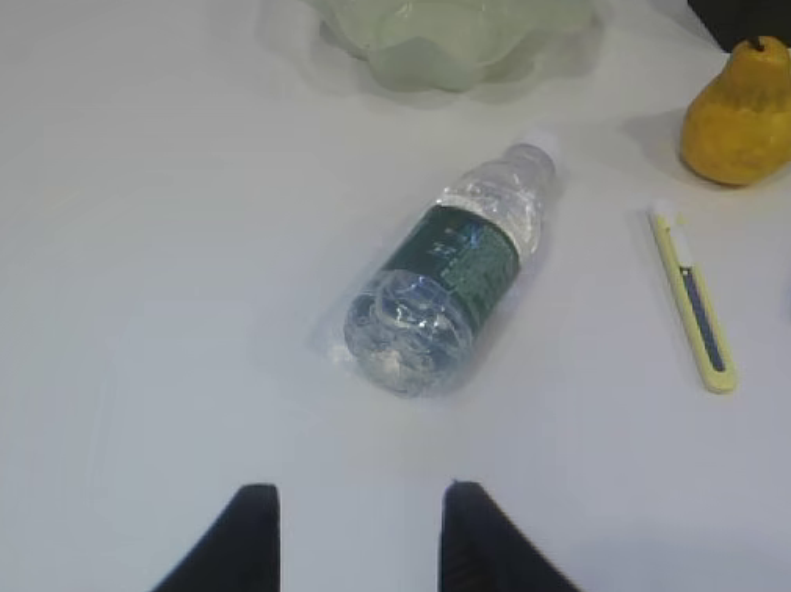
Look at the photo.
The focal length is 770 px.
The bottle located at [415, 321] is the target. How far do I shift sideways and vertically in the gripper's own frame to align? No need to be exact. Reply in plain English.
To center the bottle located at [415, 321] on the tool axis, the gripper moves 3 centimeters right and 5 centimeters down.

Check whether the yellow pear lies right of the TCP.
yes

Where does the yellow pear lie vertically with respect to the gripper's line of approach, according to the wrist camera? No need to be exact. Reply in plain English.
In gripper coordinates, the vertical delta from the gripper's pointing axis to the yellow pear is 3 centimeters up.

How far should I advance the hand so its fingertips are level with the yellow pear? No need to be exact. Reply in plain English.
Projected onto the approach axis, the distance from the fingertips to the yellow pear comes to 35 centimeters.

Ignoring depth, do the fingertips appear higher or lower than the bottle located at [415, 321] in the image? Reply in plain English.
In the image, the fingertips appear lower than the bottle located at [415, 321].

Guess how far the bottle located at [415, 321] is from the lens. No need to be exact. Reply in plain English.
The range from the camera to the bottle is 36 centimeters.

